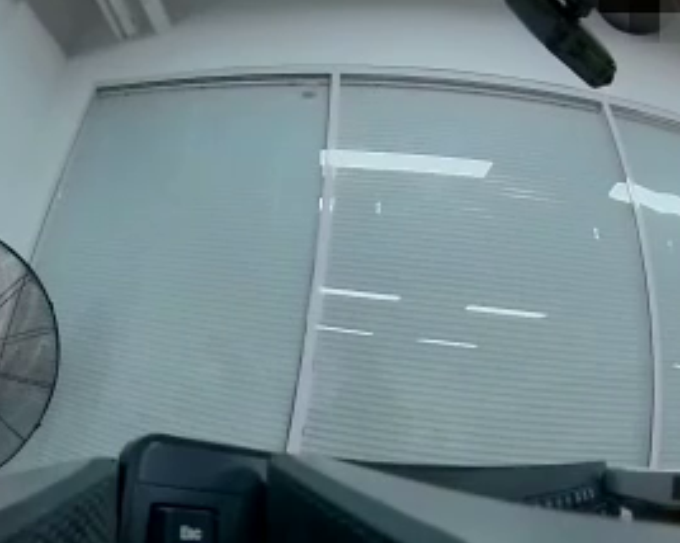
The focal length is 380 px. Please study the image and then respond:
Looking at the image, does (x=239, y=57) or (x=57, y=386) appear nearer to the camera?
(x=57, y=386)

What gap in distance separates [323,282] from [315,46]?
100.0 centimetres

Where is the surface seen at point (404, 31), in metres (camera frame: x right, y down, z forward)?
(0.321, -0.980, 1.518)

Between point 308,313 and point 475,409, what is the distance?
0.529 metres

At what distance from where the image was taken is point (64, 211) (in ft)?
3.854

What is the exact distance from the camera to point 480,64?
4.800 feet

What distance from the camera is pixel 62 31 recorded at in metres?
1.411

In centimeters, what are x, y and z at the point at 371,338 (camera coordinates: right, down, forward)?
(9.1, 18.6, 109.9)

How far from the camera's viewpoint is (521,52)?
1.505 meters

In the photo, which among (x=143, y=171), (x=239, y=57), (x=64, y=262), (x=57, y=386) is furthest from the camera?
(x=239, y=57)

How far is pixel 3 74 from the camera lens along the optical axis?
1.051 m

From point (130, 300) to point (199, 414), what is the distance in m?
0.430

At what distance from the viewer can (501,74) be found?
1.440 m

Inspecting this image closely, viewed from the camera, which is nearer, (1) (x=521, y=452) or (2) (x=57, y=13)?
(1) (x=521, y=452)

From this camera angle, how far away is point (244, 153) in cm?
129.7

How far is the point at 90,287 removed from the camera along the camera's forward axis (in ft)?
3.549

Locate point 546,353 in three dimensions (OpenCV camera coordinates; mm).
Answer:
(598, 226, 1112)

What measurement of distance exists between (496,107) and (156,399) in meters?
1.532

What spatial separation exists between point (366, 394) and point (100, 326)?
84.2cm

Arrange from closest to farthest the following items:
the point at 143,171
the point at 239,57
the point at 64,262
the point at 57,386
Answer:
the point at 57,386 < the point at 64,262 < the point at 143,171 < the point at 239,57

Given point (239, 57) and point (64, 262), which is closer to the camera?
point (64, 262)

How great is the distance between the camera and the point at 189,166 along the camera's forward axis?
4.166 feet

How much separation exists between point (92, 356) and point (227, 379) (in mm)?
451
